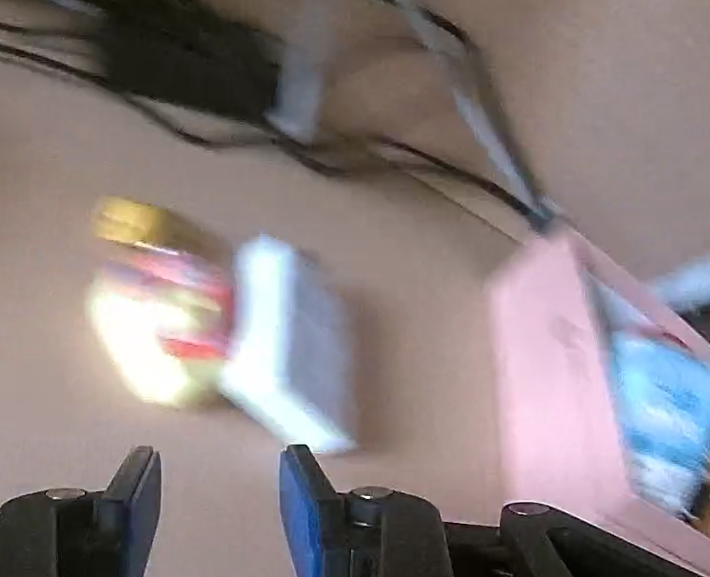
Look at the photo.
How far back from the lens is the point at 268,171 (mm)? A rough figure will do.
Answer:
391 millimeters
How far into the scene is the yellow-red snack packet at 158,319, counting from the camera (mm)? A rough figure will do.
Answer:
245 millimeters
Say the depth of the pink box at 548,386. In mm, please. A rough figure will do.
Answer:
349 millimeters
Estimate depth: the point at 425,127. In mm, please. A rough figure will do.
Answer:
469 millimeters
Between the point at 669,82 and the blue packet at 667,414, which is at greater depth?
Answer:
the point at 669,82
Along the viewing direction, how far away is the white box at 291,348 (mm)? A rough figure will do.
Answer:
269 millimeters
Give me the depth of the black adapter at 187,62. In mm, please. A rough figure will do.
Answer:
362 millimeters
